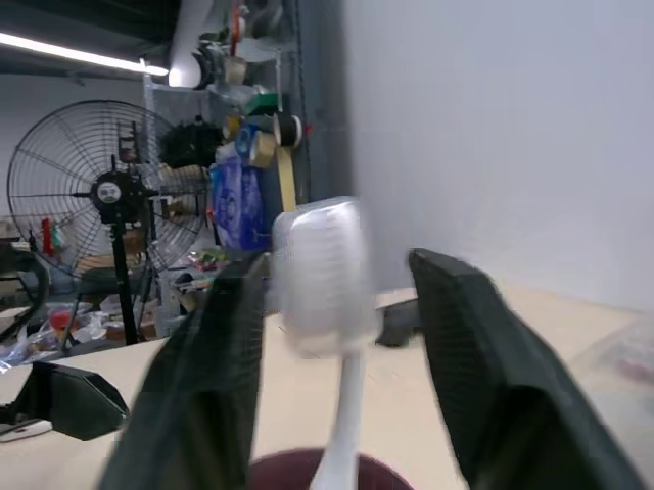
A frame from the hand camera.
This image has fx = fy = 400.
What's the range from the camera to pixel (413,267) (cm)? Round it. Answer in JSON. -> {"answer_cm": 11}
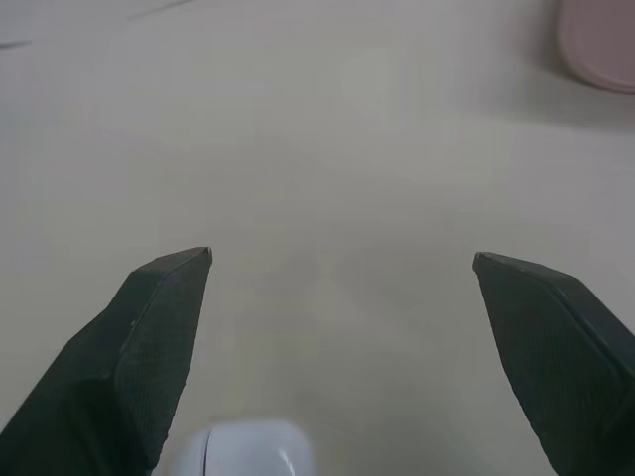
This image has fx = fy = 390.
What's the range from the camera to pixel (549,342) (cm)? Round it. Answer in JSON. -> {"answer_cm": 7}
